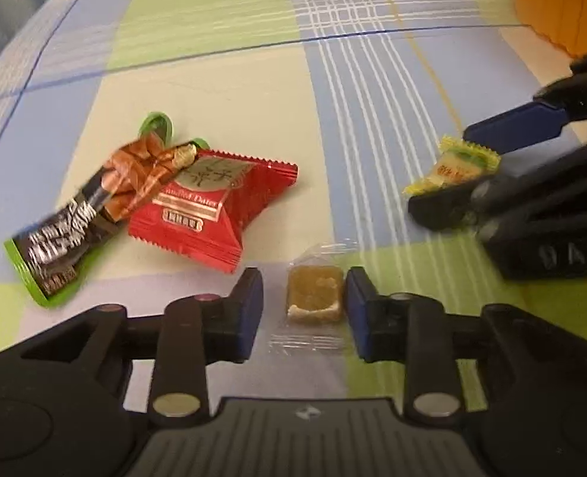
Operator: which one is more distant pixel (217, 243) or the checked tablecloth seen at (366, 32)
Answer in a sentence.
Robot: The checked tablecloth seen at (366, 32) is further away.
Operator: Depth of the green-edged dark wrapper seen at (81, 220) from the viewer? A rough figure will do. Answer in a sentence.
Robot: The camera is 18 cm from the green-edged dark wrapper seen at (81, 220).
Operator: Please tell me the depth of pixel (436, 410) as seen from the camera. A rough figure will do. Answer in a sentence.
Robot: The camera is 6 cm from pixel (436, 410).
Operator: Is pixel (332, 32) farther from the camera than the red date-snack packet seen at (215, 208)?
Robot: yes
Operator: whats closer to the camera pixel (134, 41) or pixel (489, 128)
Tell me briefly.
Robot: Pixel (489, 128), by the look of it.
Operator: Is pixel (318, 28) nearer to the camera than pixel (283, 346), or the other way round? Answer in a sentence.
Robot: Pixel (283, 346) is nearer.
